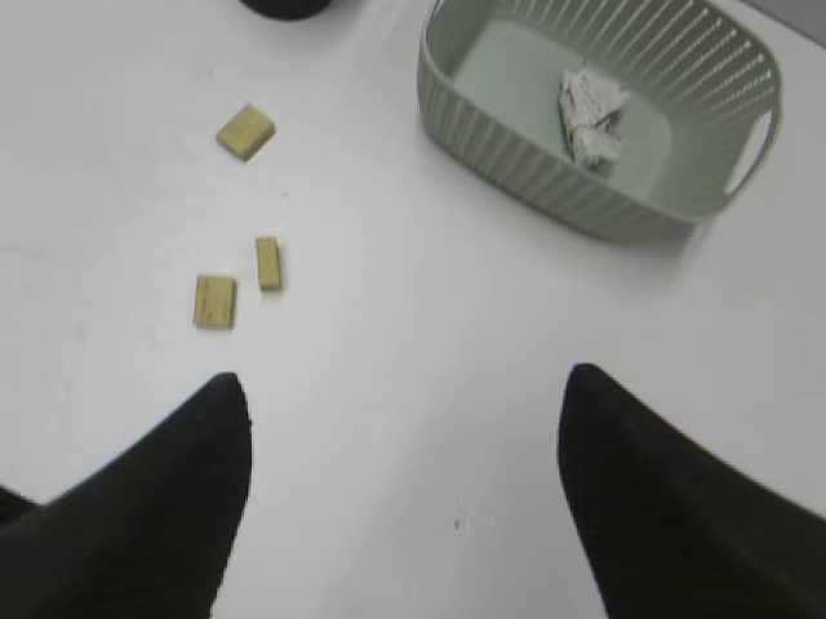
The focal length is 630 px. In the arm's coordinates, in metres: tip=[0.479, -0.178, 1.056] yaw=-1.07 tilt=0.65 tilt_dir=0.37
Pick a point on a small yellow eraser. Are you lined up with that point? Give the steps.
Small yellow eraser: pixel (248, 132)
Where the gripper would land if it went straight down: (357, 421)
Offset right in the picture ≈ -0.071 m
Offset up in the picture ≈ 0.179 m
Picture right, in the arm's axes = (cos(yaw), sin(yaw)) = (cos(-1.07), sin(-1.07)) = (0.480, -0.877)
Picture up, in the arm's axes = (-sin(yaw), cos(yaw)) = (0.877, 0.480)
Move = offset right × picture right + offset up × picture up = -0.071 × (0.480, -0.877) + 0.179 × (0.877, 0.480) = (0.123, 0.148) m
New position = tip + move = (0.479, -0.178) + (0.123, 0.148) = (0.602, -0.030) m
Length of the move = √(0.123² + 0.148²) = 0.192 m
Lined up (within 0.02 m)? 0.192 ≥ 0.02, so no
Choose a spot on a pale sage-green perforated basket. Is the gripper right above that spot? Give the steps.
Pale sage-green perforated basket: pixel (701, 76)
Where the gripper would land if it went straight down: (357, 421)
Offset right in the picture ≈ 0.224 m
Offset up in the picture ≈ 0.224 m
Picture right, in the arm's axes = (cos(yaw), sin(yaw)) = (cos(-1.07), sin(-1.07)) = (0.480, -0.877)
Picture up, in the arm's axes = (-sin(yaw), cos(yaw)) = (0.877, 0.480)
Move = offset right × picture right + offset up × picture up = 0.224 × (0.480, -0.877) + 0.224 × (0.877, 0.480) = (0.304, -0.089) m
New position = tip + move = (0.479, -0.178) + (0.304, -0.089) = (0.783, -0.267) m
Length of the move = √(0.304² + (-0.089)²) = 0.317 m
Lined up (within 0.02 m)? 0.317 ≥ 0.02, so no
